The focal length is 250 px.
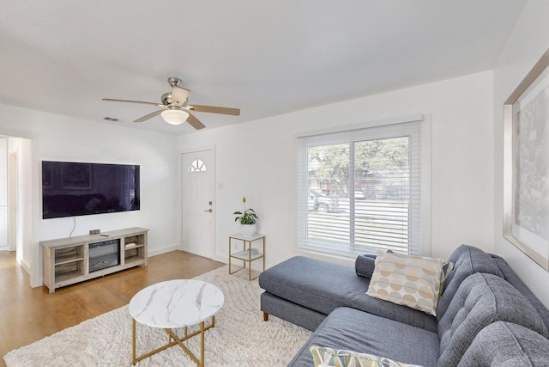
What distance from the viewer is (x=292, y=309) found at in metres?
2.25

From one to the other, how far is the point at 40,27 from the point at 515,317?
9.69 ft

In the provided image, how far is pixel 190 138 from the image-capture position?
492 cm

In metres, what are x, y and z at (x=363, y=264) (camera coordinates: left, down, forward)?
(-0.84, 0.76, 2.36)

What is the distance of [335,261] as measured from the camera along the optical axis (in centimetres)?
315

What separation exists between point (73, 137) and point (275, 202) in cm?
318

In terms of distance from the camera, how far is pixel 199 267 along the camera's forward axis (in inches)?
163

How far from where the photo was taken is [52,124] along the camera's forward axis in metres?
3.54

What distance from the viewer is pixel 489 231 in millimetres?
2285

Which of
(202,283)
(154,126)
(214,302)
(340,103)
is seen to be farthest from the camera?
(154,126)

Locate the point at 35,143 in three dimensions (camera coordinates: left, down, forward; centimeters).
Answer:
(322, -54, 338)

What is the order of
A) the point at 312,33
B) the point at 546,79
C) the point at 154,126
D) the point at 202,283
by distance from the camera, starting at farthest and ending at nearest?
the point at 154,126 → the point at 202,283 → the point at 312,33 → the point at 546,79

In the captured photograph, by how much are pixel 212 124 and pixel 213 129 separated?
1.02 ft

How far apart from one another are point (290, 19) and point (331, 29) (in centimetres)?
30

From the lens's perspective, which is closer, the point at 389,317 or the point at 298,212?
the point at 389,317

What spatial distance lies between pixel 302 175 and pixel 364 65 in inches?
64.3

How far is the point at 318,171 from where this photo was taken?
335 cm

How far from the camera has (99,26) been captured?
1.60m

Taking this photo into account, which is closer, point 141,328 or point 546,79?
point 546,79

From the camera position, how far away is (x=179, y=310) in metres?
1.89

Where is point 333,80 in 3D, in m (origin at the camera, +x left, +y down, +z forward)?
(-0.58, -1.02, 2.48)

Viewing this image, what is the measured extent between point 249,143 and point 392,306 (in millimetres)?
2975
